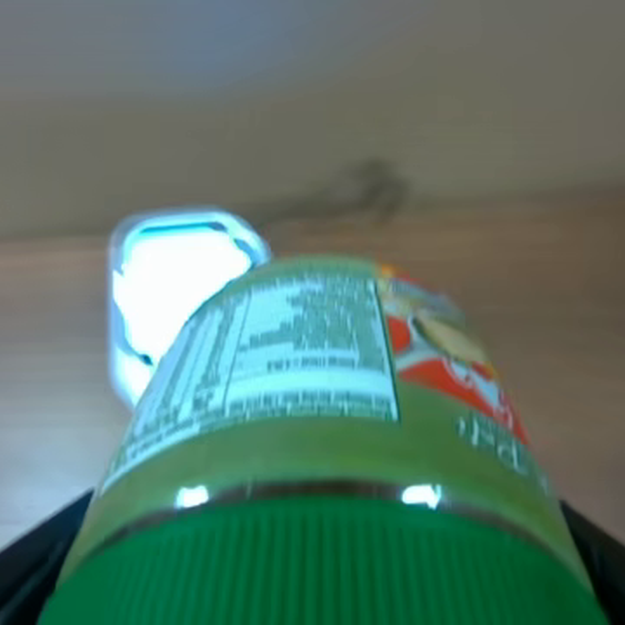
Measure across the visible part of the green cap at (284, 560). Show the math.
Actual size ~ 5.1 cm
Edge pixels: (87, 560), (556, 560)
Size in the image = 556 - 87 = 469 px
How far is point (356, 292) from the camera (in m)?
0.091
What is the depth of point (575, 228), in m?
0.406
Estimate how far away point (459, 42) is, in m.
0.294
